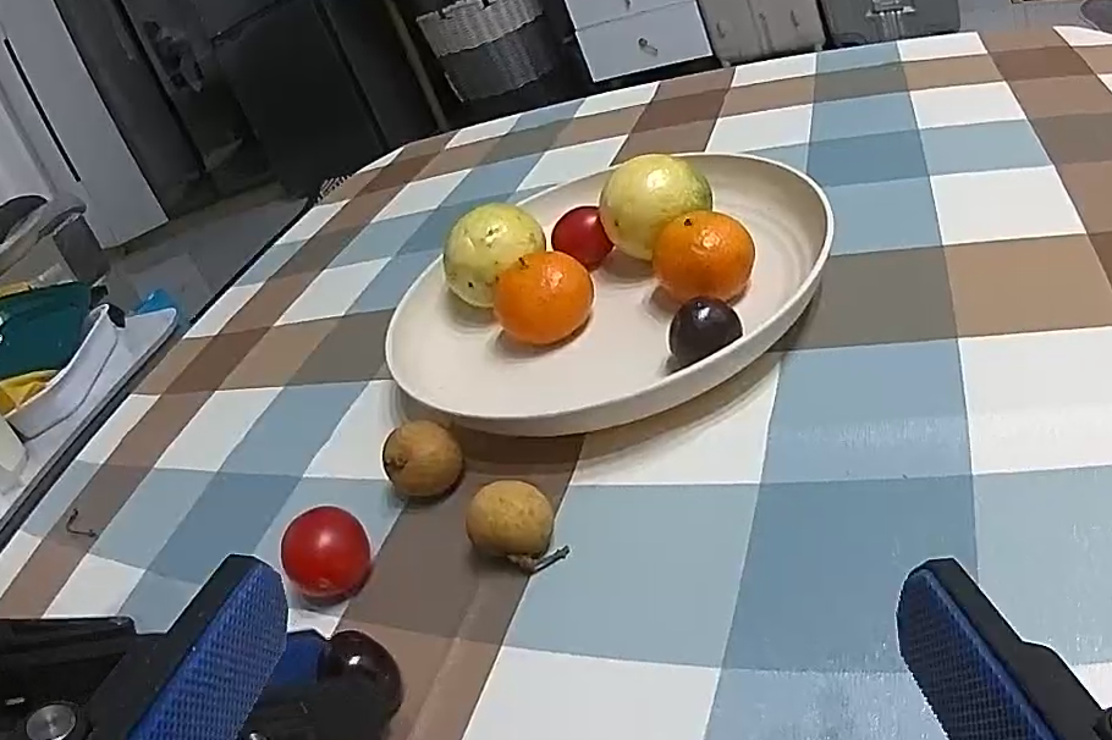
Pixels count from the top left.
If this photo were printed on clear film and viewed from the back, would the red tomato seen at (323, 551) be on the left or right of the dark purple round fruit seen at (703, 325)?
Answer:
right
Sweeping the red tomato seen at (323, 551) away from the dark purple round fruit seen at (703, 325) means moving it which way in the image, left or right?
Answer:
left
